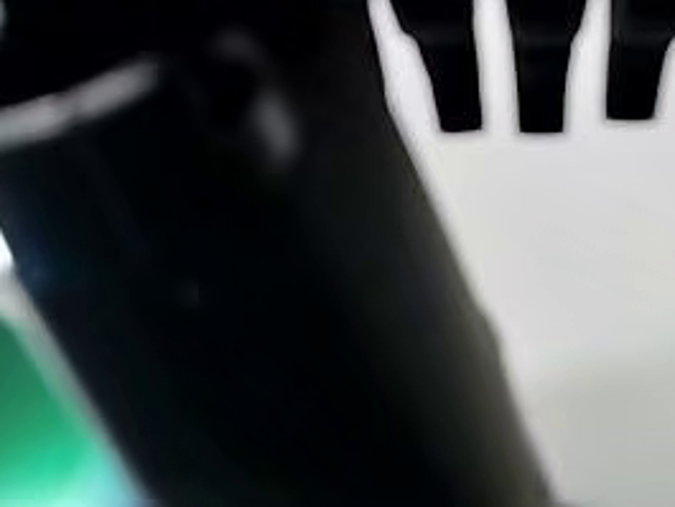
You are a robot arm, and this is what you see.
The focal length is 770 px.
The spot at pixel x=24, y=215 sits 72 mm from the camera.
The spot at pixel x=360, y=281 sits 78 mm from the camera.
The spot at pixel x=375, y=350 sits 79 mm from the camera.
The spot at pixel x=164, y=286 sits 73 mm from the camera.
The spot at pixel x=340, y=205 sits 75 mm from the camera.
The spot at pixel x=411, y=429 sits 82 mm from the camera.
